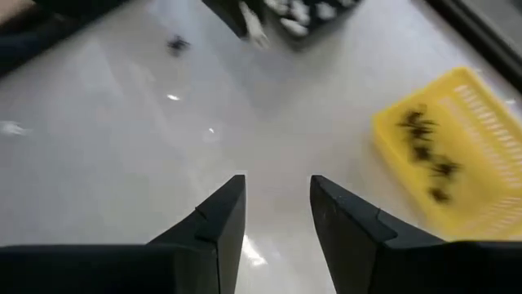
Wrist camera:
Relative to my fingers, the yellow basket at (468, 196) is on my right.
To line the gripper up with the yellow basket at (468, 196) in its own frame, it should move 21.5 cm to the right and 9.5 cm down.
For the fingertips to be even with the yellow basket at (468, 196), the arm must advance 15.1 cm.
